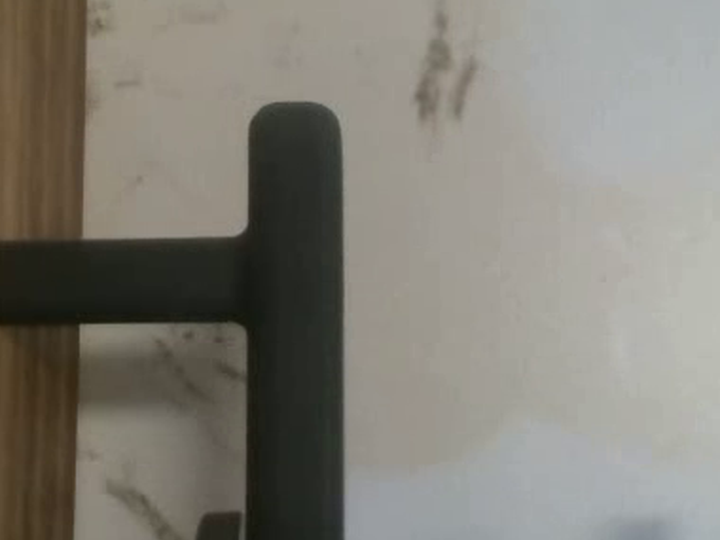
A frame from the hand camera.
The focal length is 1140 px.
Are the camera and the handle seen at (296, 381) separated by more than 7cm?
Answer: yes
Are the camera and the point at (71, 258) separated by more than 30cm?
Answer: no
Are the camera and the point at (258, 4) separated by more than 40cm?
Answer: no
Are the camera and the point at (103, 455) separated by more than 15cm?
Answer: yes
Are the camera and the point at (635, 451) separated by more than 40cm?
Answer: no
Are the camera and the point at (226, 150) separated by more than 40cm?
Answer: no
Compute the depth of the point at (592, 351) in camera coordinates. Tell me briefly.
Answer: Close to 23.9cm.
